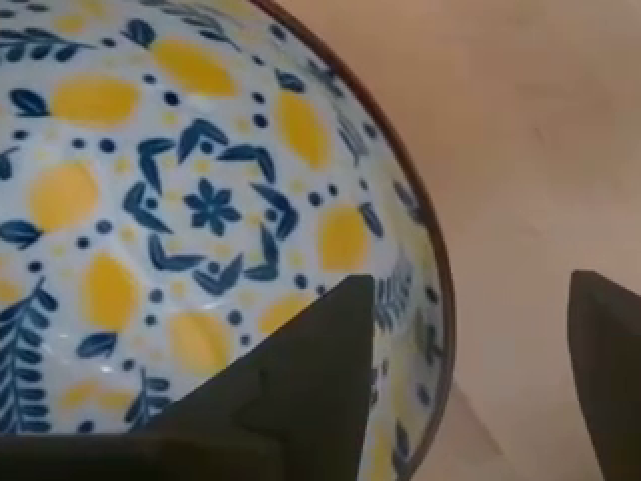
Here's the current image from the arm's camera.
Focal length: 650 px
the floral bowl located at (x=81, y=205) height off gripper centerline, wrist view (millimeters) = 3 up
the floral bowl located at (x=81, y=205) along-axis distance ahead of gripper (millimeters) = 35
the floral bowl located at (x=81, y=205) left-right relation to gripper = left
